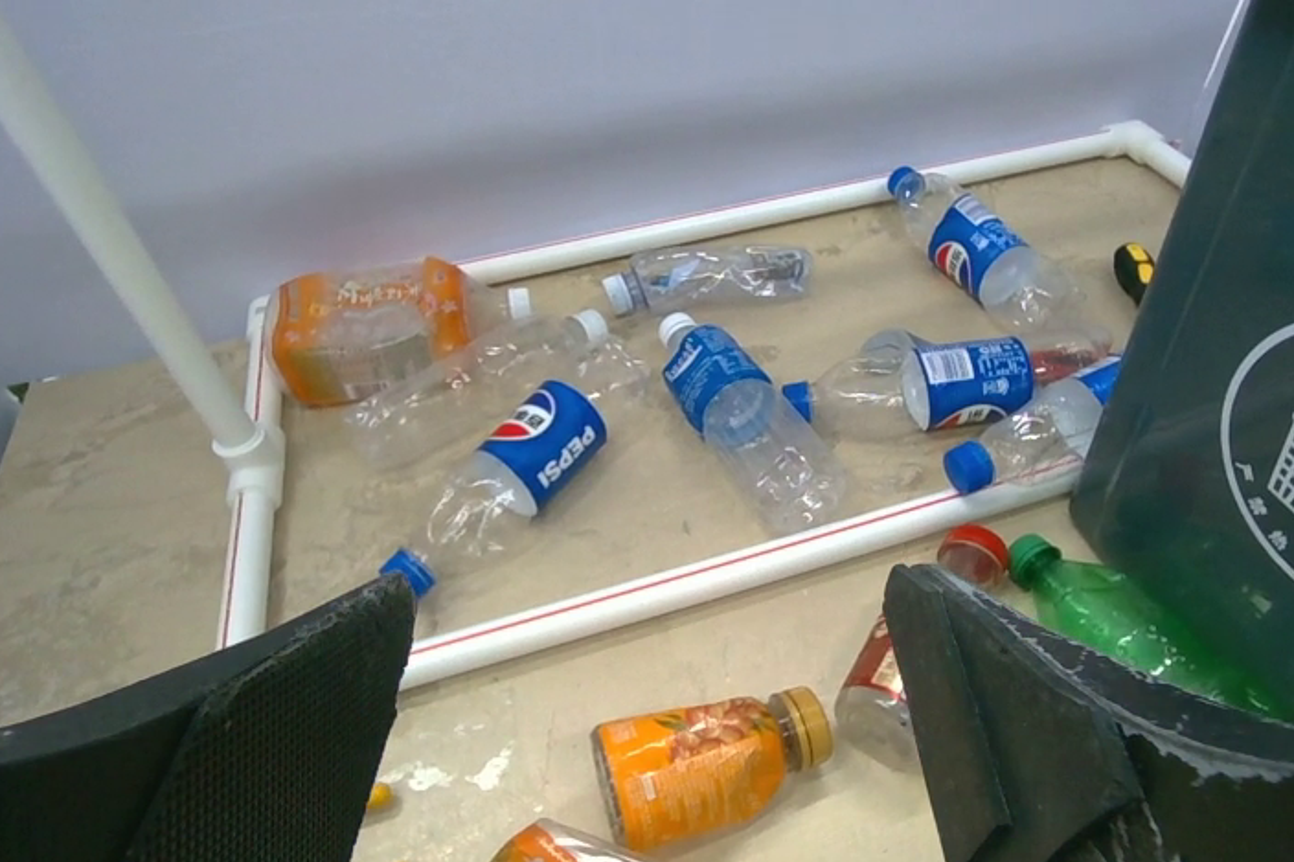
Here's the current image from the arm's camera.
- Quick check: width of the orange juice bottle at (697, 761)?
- around 5.9 cm
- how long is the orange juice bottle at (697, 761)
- around 11.7 cm
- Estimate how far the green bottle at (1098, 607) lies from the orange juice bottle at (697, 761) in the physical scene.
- around 23.7 cm
